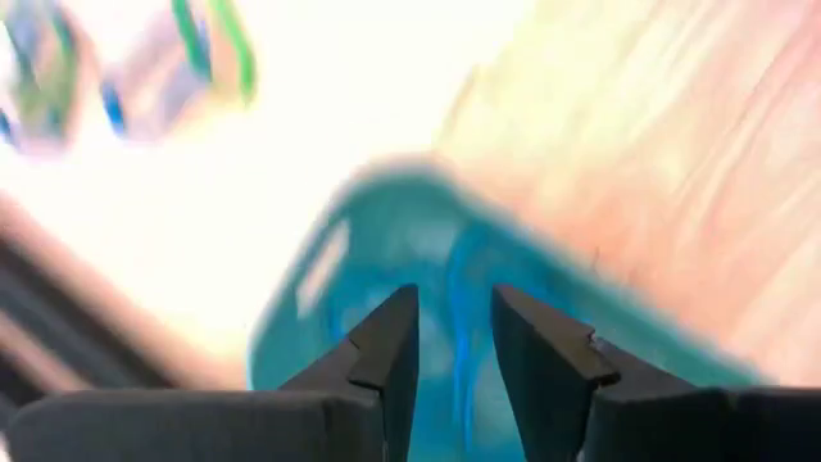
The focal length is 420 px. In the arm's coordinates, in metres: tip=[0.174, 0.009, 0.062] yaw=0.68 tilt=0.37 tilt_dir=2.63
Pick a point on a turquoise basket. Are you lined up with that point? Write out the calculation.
Turquoise basket: at (385, 244)
Going straight down, the gripper lands at: (460, 277)
Offset right in the image ≈ -0.034 m
Offset up in the image ≈ 0.014 m
Image right, in the arm's axes = (cos(yaw), sin(yaw)) = (cos(0.68), sin(0.68)) = (0.778, 0.629)
Image up, in the arm's axes = (-sin(yaw), cos(yaw)) = (-0.629, 0.778)
Move = offset right × image right + offset up × image up = -0.034 × (0.778, 0.629) + 0.014 × (-0.629, 0.778) = (-0.035, -0.010) m
Target = tip + move = (0.174, 0.009) + (-0.035, -0.010) = (0.139, -0.001) m
Length of the move = √((-0.035)² + (-0.010)²) = 0.036 m
Lined up (within 0.02 m)? 0.036 ≥ 0.02, so no
